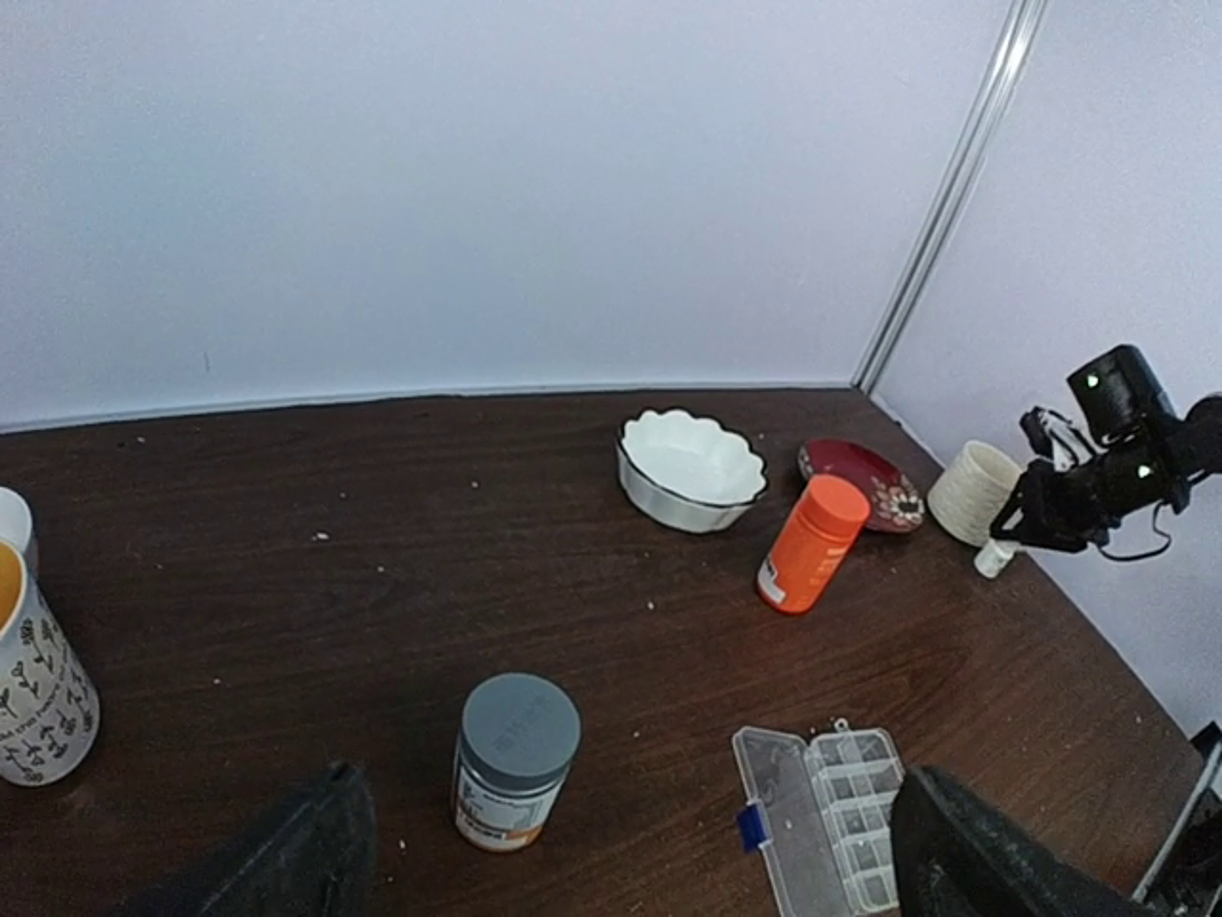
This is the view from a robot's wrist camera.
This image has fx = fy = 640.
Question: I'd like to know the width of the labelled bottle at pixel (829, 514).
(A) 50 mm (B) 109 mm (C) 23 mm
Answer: A

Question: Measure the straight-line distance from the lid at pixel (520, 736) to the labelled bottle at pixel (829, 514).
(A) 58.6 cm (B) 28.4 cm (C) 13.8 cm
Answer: B

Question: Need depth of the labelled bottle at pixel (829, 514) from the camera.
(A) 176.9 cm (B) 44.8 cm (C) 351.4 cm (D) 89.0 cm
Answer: B

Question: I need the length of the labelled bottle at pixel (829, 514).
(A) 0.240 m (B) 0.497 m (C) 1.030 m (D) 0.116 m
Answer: D

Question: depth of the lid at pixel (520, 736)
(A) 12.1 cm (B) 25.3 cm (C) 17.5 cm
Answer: B

